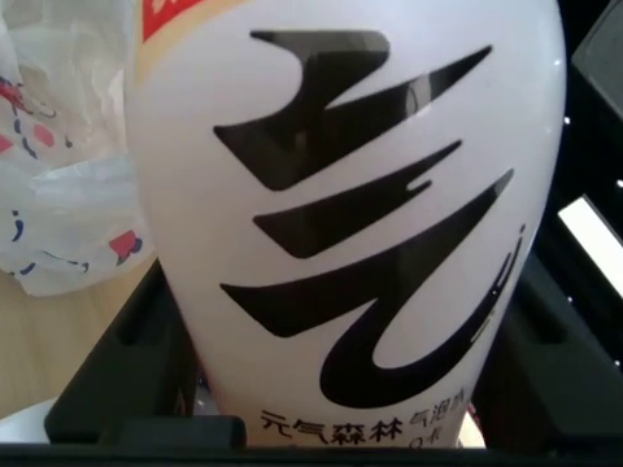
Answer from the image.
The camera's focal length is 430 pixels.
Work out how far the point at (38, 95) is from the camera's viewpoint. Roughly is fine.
0.30 m
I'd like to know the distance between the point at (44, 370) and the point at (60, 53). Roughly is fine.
0.25 m
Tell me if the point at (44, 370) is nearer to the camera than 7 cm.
no
